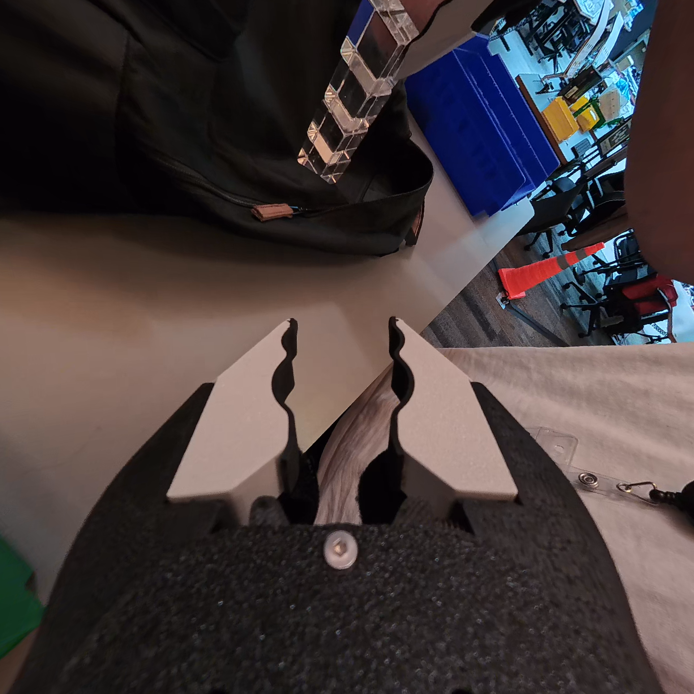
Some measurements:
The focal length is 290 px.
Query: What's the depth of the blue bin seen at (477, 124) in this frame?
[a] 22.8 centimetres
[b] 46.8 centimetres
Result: [b]
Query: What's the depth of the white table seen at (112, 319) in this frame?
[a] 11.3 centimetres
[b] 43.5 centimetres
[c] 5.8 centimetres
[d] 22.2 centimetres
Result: [d]
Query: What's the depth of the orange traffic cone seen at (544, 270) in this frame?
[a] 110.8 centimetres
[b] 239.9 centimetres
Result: [b]
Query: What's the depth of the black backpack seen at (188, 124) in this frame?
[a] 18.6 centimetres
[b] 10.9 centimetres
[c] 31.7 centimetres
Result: [a]
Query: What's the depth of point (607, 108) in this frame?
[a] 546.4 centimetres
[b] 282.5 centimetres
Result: [b]
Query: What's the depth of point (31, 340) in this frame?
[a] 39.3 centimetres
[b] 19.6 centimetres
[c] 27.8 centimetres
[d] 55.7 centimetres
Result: [b]
